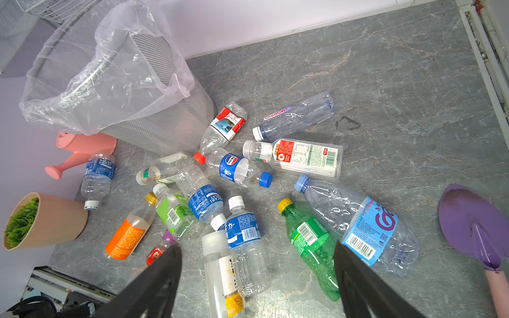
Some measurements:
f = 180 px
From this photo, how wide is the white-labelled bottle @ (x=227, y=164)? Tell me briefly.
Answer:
To fit around the white-labelled bottle @ (x=227, y=164), the fingers should spread 5.2 cm.
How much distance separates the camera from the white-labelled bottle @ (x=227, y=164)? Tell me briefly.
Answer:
The z-distance from the camera to the white-labelled bottle @ (x=227, y=164) is 39.0 cm.
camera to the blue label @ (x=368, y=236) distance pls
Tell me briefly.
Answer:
The camera is separated from the blue label @ (x=368, y=236) by 27.1 cm.
